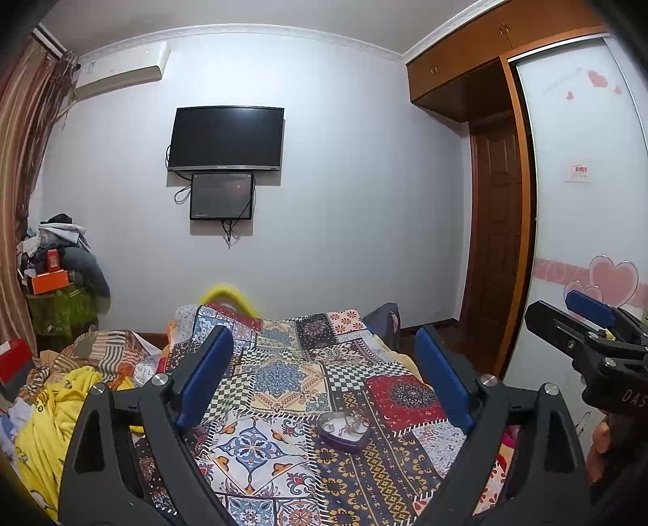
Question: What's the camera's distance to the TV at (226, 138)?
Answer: 1.309 m

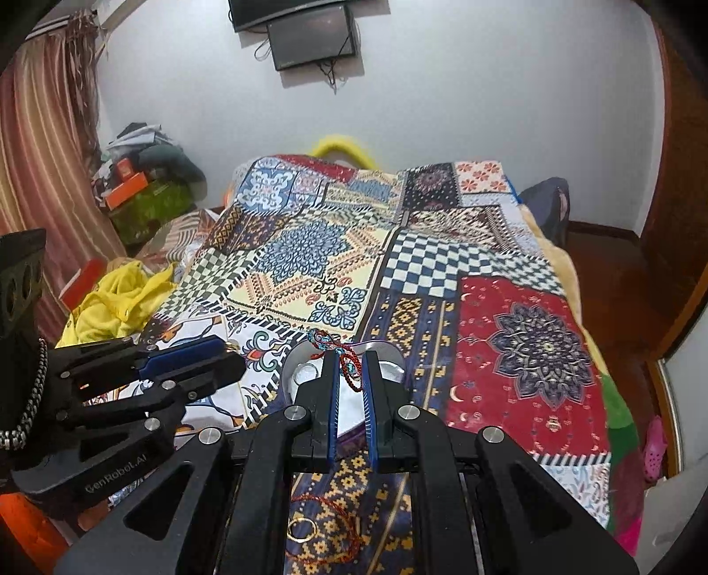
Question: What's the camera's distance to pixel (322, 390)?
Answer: 0.090 m

